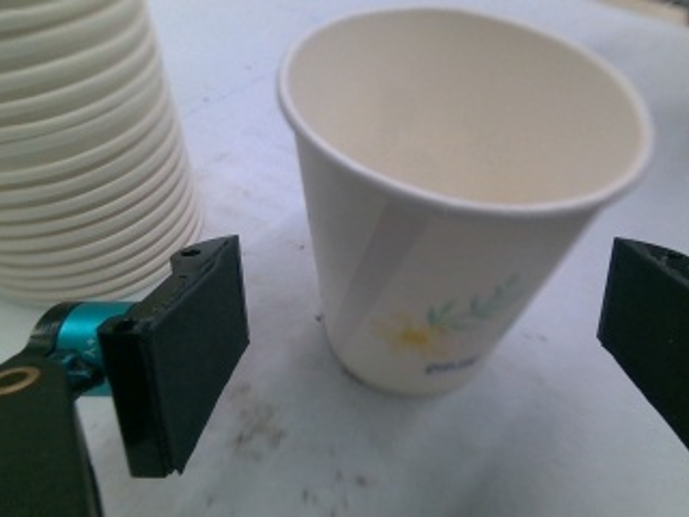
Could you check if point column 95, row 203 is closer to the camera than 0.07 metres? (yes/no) no
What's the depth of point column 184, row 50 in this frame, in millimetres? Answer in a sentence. The distance from the camera to point column 184, row 50 is 264 millimetres.
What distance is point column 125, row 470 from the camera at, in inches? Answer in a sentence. Looking through the camera, point column 125, row 470 is about 4.7 inches away.
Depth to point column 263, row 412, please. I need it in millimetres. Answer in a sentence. Measured from the camera, point column 263, row 412 is 128 millimetres away.
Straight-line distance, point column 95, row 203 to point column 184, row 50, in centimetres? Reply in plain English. Straight-line distance, point column 95, row 203 to point column 184, row 50: 17.1 centimetres.
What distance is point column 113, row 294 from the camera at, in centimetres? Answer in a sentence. Seen from the camera, point column 113, row 294 lies at a depth of 15.1 centimetres.
